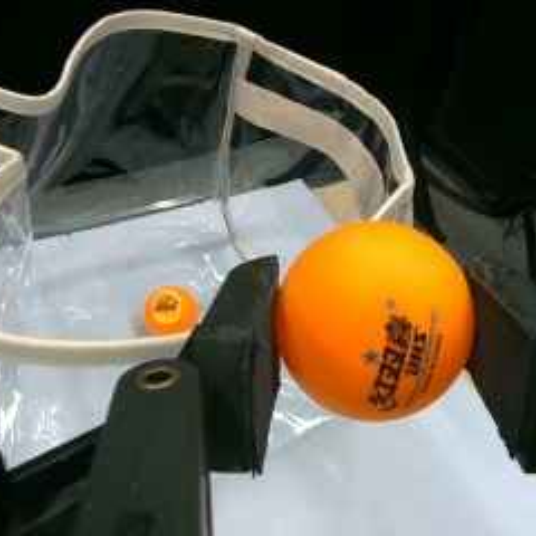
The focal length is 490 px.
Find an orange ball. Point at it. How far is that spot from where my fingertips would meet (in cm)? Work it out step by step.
Where the fingertips would meet: pixel (370, 295), depth ≈ 11.2 cm
Orange ball: pixel (170, 313), depth ≈ 36.5 cm
Ahead = object depth - fingertip depth = 36.5 - 11.2 = 25.3 cm
Right of the fingertips ≈ -13.0 cm
Down from the fingertips ≈ 2.9 cm
Distance = √(ahead² + right² + down²) = √(25.3² + (-13.0)² + 2.9²) = 28.6 cm
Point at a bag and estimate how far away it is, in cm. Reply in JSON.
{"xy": [94, 193], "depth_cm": 38.7}
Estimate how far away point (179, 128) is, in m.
0.37
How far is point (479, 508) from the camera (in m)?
0.34
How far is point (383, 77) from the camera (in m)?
1.40
